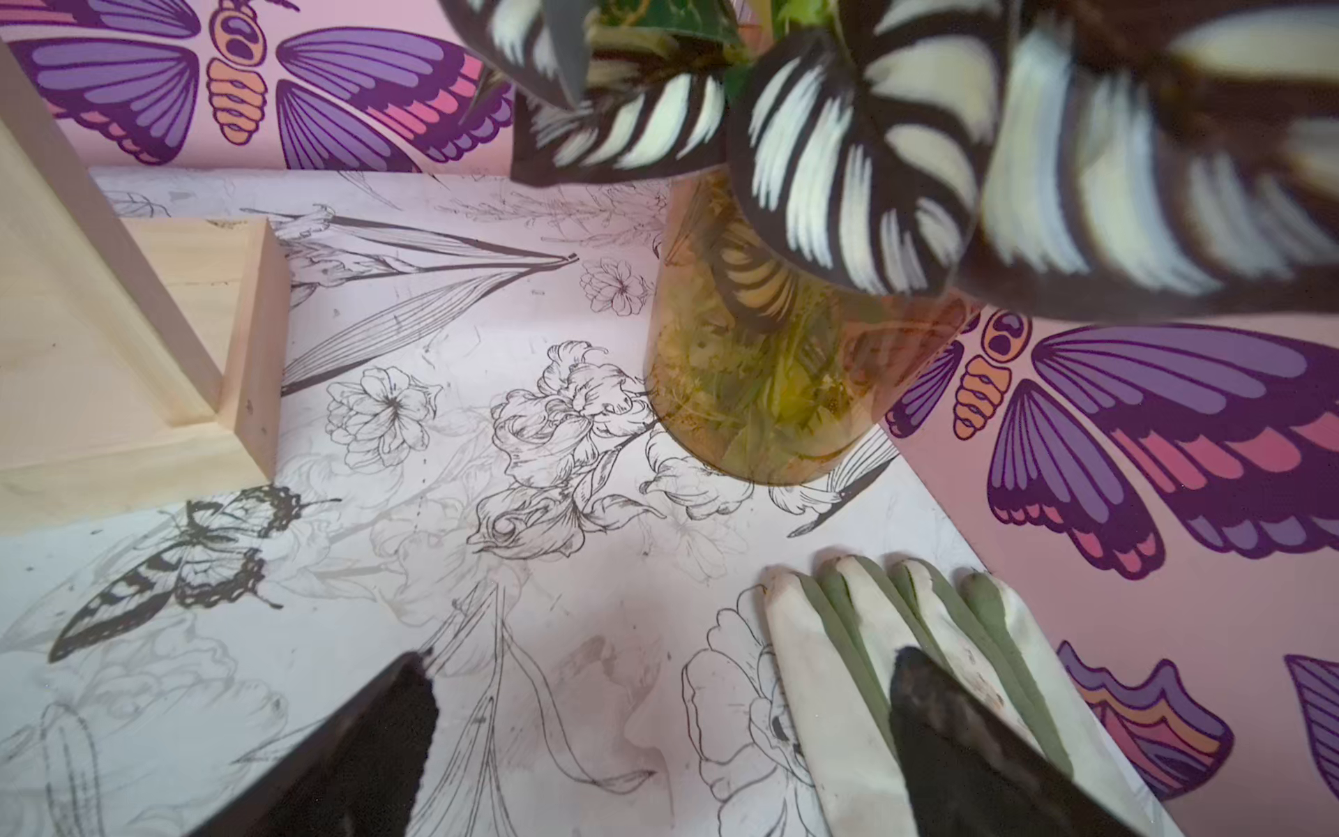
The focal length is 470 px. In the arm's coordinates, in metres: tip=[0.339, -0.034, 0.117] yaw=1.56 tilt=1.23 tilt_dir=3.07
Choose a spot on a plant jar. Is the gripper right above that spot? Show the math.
Plant jar: at (783, 358)
Where the gripper would land: (609, 775)
Offset right in the picture ≈ 0.060 m
Offset up in the picture ≈ 0.132 m
Picture right, in the arm's axes = (cos(yaw), sin(yaw)) = (cos(1.56), sin(1.56)) = (0.011, 1.000)
Picture up, in the arm's axes = (-sin(yaw), cos(yaw)) = (-1.000, 0.011)
Move = offset right · picture right + offset up · picture up = 0.060 · (0.011, 1.000) + 0.132 · (-1.000, 0.011) = (-0.131, 0.061) m
Target = tip + move = (0.339, -0.034) + (-0.131, 0.061) = (0.208, 0.027) m
Length of the move = √((-0.131)² + 0.061²) = 0.145 m
Lined up (within 0.02 m)? 0.145 ≥ 0.02, so no
